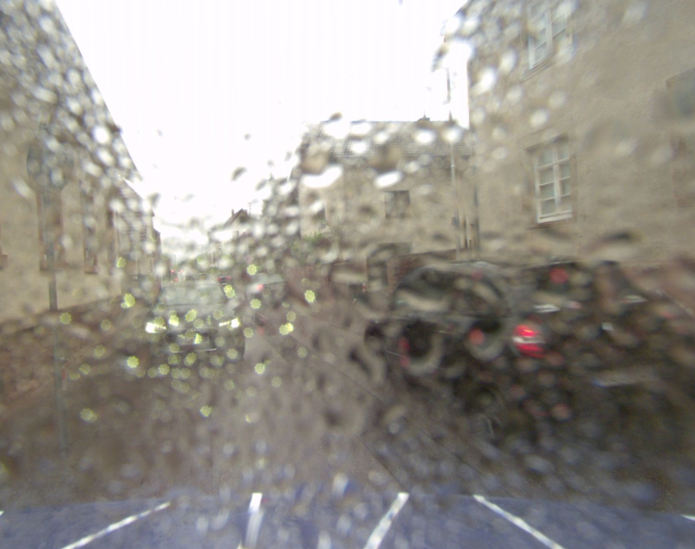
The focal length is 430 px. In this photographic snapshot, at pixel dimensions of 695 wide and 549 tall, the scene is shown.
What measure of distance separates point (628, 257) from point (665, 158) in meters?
1.46

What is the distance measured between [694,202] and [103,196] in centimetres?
1229

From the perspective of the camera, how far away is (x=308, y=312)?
52.1 ft

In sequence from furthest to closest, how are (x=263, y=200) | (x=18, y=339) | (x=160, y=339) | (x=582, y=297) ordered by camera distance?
(x=263, y=200)
(x=160, y=339)
(x=18, y=339)
(x=582, y=297)

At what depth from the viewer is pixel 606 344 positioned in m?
3.15

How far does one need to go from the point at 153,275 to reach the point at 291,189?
10657mm

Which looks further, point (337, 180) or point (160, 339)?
point (337, 180)

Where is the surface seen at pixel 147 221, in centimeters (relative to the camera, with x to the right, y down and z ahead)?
(-1260, -329, 2501)

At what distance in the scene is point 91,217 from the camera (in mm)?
9540

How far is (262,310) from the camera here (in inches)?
692

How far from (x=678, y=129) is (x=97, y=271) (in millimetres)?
11067

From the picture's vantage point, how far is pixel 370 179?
21503 mm

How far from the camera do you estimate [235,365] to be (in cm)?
752

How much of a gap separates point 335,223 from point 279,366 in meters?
14.6

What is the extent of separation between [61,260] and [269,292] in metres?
10.7

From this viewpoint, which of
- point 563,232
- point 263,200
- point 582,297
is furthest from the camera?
point 263,200

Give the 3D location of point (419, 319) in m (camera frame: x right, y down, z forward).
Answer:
(0.72, 0.50, 5.05)

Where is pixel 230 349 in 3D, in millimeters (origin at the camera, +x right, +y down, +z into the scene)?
(-1971, 1241, 6881)

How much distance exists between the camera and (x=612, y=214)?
7745mm

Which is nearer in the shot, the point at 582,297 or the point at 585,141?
the point at 582,297

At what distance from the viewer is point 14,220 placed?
518cm

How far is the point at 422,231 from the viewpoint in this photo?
22.5m

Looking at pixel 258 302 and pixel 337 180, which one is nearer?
pixel 258 302
